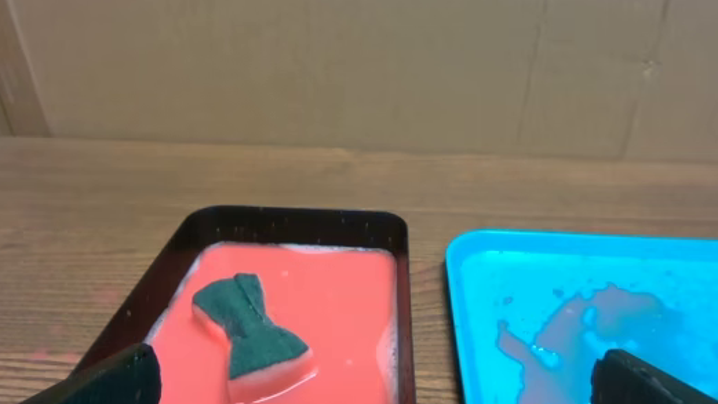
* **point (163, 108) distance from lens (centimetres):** 63.2
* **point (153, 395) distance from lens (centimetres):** 9.4
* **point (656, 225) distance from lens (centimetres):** 45.0
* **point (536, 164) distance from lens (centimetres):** 57.8
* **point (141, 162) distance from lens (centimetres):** 58.2
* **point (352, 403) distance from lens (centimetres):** 26.8
